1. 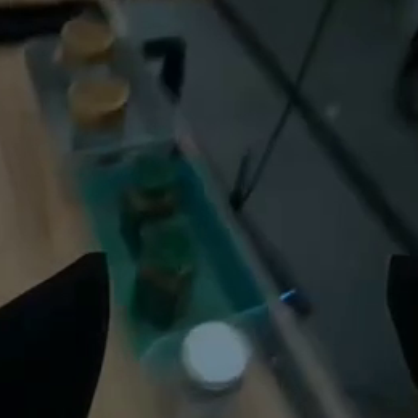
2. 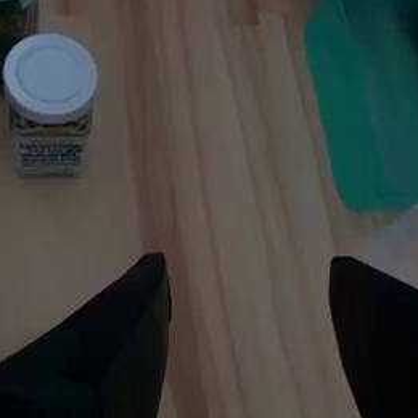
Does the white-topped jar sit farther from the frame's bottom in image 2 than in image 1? yes
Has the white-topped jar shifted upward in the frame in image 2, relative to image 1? yes
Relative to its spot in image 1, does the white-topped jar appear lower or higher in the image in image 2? higher
